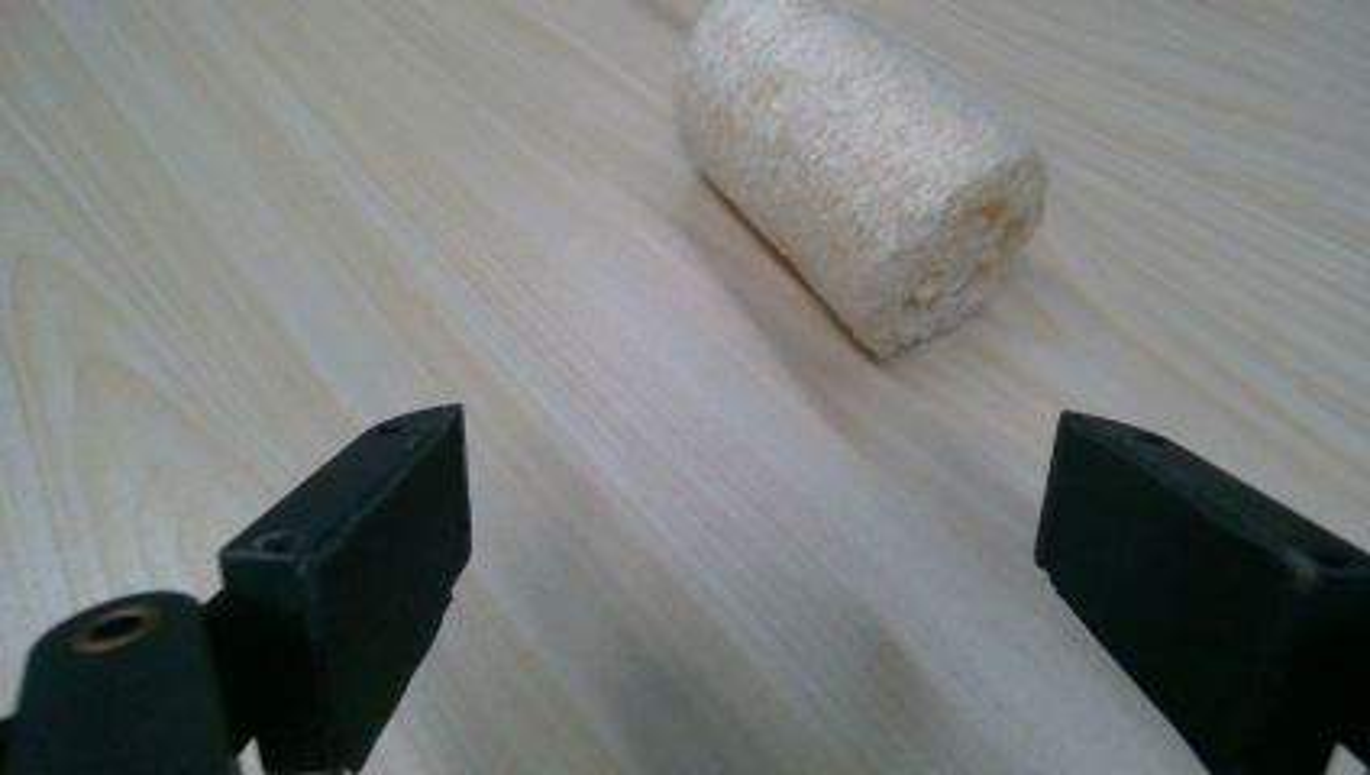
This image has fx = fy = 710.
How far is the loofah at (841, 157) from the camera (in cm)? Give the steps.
Real size ≈ 4.9 cm
Endpoints: (760, 233), (937, 69)
Size in pixels = √((937 − 760)² + (233 − 69)²) = 241 px
Depth = focal length × real size ÷ size in pixels = 710 × 4.9 ÷ 241 = 14.4 cm
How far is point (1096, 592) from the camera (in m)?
0.08
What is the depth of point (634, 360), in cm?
16.1
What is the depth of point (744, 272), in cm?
17.5
